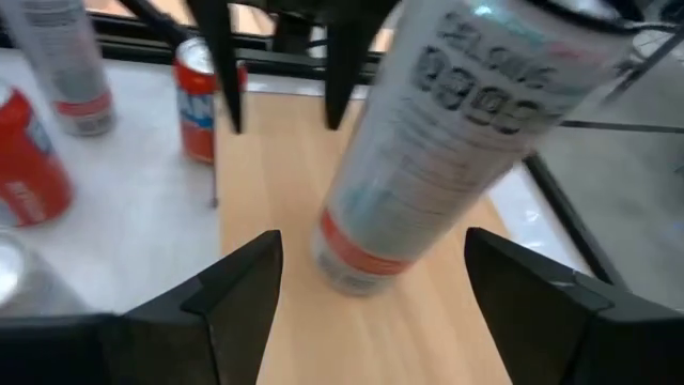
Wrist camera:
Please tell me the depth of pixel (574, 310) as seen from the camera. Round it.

6 cm

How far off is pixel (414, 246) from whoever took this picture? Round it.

15 cm

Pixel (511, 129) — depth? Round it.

9 cm

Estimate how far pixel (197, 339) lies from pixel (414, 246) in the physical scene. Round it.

11 cm

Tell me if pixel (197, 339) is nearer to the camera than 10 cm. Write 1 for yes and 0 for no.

1

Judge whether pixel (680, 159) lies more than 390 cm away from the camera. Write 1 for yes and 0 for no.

0

